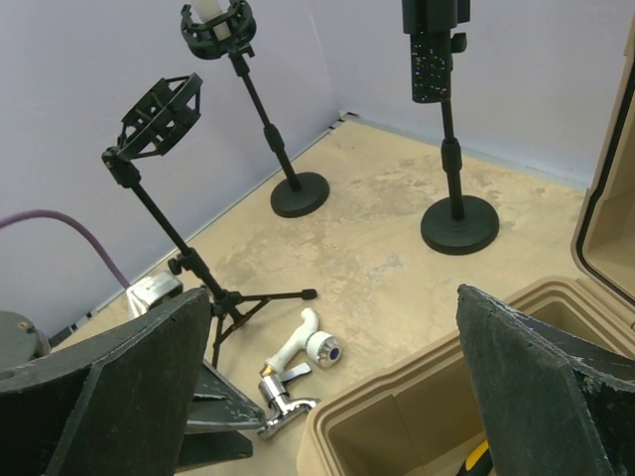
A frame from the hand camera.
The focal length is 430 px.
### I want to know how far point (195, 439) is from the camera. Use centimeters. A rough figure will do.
39 cm

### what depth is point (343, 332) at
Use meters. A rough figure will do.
0.56 m

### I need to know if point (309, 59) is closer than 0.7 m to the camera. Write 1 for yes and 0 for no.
0

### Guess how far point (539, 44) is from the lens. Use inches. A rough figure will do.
21 in

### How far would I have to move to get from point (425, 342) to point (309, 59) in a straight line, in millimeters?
637 mm

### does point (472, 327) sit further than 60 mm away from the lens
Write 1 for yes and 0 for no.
1

